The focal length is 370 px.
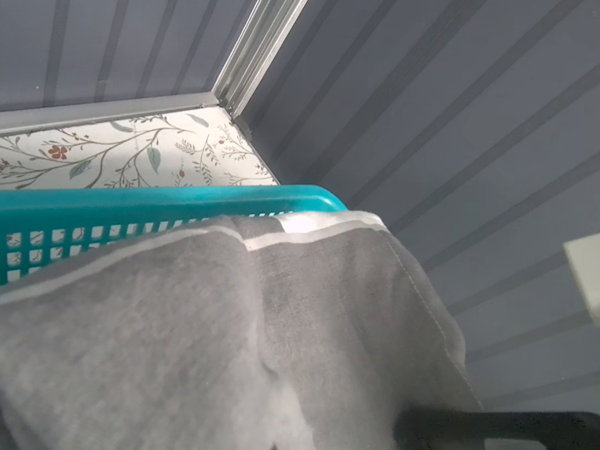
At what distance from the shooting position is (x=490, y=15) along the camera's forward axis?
1.248ft

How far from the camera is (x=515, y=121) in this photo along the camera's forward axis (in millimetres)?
391

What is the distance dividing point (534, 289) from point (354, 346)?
1.027 feet

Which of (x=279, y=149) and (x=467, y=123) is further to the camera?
(x=279, y=149)

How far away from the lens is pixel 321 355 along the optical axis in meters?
0.164

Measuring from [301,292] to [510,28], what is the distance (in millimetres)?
330

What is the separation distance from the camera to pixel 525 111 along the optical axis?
0.386 metres

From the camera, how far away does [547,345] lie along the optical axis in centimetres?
42.6

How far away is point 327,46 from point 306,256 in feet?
1.131

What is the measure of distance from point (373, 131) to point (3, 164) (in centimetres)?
38.2

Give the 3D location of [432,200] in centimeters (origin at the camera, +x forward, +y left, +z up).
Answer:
(44.7, -14.1, 2.3)

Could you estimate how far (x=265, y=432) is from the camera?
9.6 cm

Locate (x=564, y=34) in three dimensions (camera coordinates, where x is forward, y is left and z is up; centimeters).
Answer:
(36.0, -21.1, 14.6)

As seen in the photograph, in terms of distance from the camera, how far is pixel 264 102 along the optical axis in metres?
0.525

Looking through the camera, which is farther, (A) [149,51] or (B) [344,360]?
(A) [149,51]

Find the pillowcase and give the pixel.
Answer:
(163, 349)

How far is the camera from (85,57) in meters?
0.336

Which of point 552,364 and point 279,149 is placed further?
point 279,149
